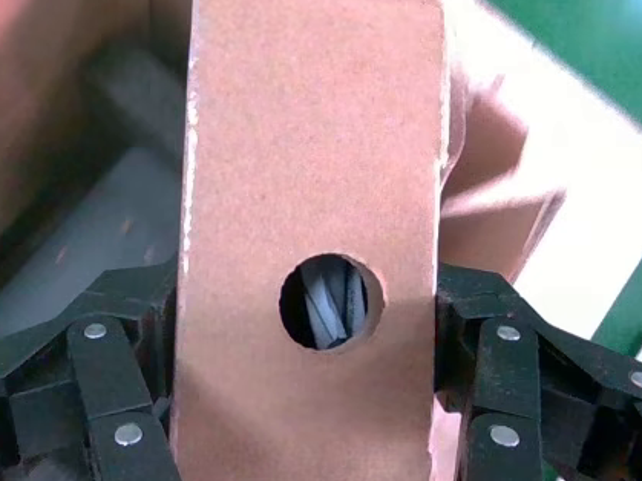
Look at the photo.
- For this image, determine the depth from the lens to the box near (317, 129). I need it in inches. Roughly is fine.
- 5 inches
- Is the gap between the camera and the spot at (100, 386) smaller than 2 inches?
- nope
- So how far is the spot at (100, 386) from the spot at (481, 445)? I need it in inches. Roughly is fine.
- 2 inches
